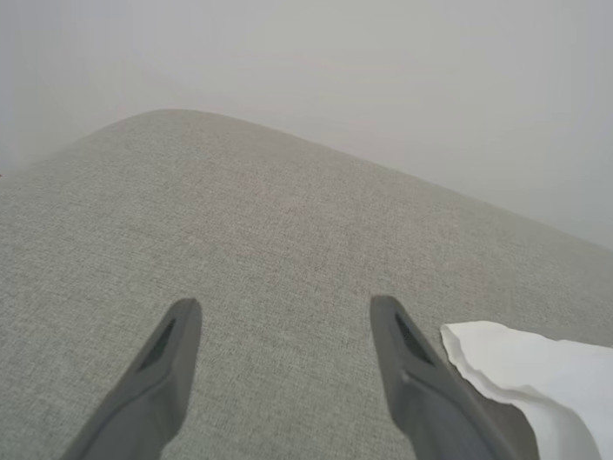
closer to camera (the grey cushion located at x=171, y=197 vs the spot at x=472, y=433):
the spot at x=472, y=433
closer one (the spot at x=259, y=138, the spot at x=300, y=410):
the spot at x=300, y=410
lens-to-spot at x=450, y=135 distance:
59.4 cm
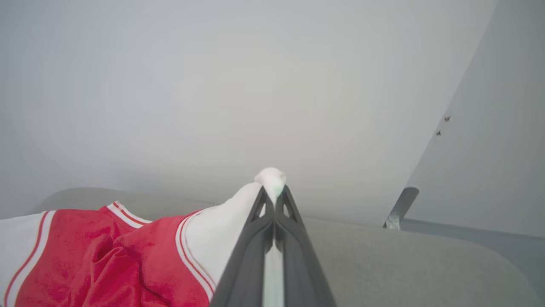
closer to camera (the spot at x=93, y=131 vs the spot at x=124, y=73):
the spot at x=124, y=73
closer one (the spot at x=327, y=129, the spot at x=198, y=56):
the spot at x=198, y=56
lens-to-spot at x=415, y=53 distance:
32.3 cm
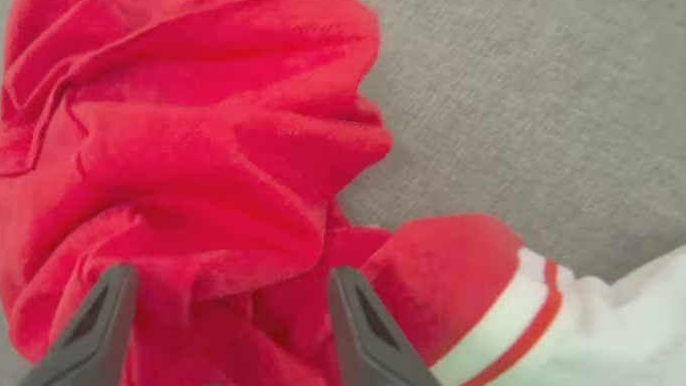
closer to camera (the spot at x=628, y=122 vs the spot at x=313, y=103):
the spot at x=313, y=103
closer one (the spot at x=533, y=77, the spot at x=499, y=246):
the spot at x=499, y=246
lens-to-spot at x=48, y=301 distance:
11.9 cm
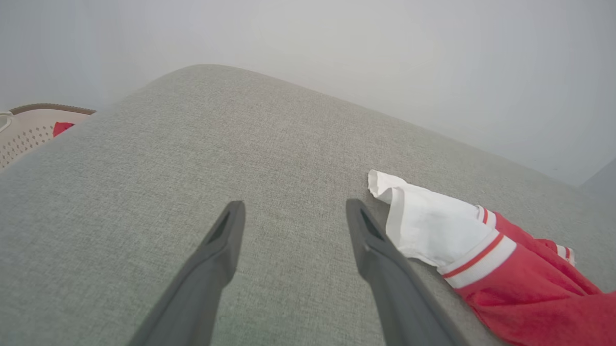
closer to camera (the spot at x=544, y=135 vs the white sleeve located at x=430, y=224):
the white sleeve located at x=430, y=224
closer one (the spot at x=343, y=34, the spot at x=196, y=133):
the spot at x=196, y=133
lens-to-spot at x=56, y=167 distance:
20.4 cm
